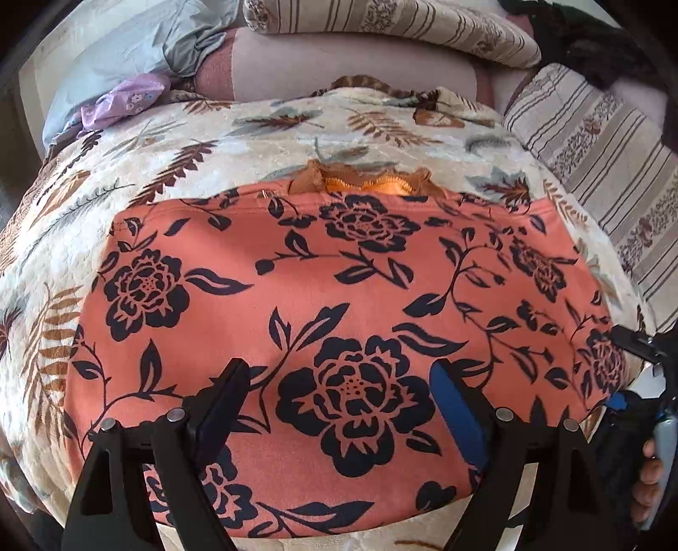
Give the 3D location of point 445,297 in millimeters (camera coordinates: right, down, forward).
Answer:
(68, 4, 155)

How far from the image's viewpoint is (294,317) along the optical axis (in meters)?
0.137

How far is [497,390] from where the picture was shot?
11.7 cm

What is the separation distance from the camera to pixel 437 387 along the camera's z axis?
9.9 cm

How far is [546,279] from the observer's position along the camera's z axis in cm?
18.6

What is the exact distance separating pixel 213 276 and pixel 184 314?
29 mm

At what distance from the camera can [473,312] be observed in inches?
5.99

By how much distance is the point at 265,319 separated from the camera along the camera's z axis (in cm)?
13.6

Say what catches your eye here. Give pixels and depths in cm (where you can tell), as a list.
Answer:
- pale pink cushion [339,64]
- leaf-patterned blanket [170,170]: 25.9 cm

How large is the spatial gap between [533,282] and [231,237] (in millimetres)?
242

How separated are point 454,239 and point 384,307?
0.309ft

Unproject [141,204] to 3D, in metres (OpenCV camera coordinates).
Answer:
(-0.223, -0.099, 0.222)

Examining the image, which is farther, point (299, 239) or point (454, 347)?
point (299, 239)

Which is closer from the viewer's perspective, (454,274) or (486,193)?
(454,274)

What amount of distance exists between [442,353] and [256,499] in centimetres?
12.2

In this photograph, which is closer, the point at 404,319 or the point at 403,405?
the point at 403,405

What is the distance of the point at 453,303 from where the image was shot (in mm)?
154

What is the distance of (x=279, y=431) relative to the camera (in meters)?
0.104
